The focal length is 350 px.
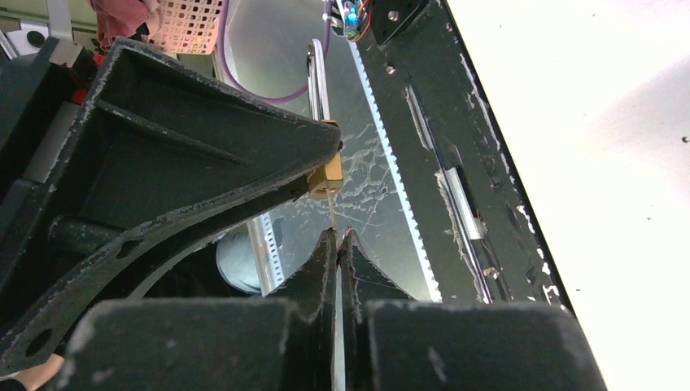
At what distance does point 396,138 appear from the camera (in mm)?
386

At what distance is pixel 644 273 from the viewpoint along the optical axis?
0.739 ft

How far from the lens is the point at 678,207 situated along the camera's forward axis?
20.9 centimetres

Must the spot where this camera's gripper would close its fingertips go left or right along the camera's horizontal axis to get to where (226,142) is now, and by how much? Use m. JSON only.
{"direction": "left", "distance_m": 0.040}

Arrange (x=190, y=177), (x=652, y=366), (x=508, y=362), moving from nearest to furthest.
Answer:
(x=508, y=362)
(x=190, y=177)
(x=652, y=366)

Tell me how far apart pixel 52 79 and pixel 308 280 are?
10.0cm

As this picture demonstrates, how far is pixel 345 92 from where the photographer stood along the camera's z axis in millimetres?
451

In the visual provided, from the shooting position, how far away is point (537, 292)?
0.279 meters

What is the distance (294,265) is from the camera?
1.991 ft

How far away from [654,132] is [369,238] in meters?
0.287

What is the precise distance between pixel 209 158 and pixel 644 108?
25.7 centimetres

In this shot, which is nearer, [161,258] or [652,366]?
[161,258]

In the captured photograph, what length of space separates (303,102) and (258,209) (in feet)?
1.341

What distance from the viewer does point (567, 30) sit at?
0.249 m

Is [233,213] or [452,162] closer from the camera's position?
[233,213]

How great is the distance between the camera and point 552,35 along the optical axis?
25.7 centimetres

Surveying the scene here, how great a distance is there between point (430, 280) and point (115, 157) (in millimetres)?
316

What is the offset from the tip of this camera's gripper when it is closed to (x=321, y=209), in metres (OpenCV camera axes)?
(-0.030, 0.002, 0.370)

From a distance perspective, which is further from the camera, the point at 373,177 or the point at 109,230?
the point at 373,177

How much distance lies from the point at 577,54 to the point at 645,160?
0.281 ft

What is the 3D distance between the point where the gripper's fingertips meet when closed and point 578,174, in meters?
0.200

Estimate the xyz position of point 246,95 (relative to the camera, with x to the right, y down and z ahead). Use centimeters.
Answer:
(-3.5, -3.6, 12.7)

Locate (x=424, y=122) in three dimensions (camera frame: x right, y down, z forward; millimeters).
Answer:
(81, -74, 352)

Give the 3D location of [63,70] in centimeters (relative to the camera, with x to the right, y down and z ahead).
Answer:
(-8.6, -3.9, 10.7)

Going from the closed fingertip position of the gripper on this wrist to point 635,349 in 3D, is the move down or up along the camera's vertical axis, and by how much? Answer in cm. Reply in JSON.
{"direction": "down", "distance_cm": 8.5}

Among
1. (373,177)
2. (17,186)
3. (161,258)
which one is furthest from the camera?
(373,177)

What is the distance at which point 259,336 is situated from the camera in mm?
32
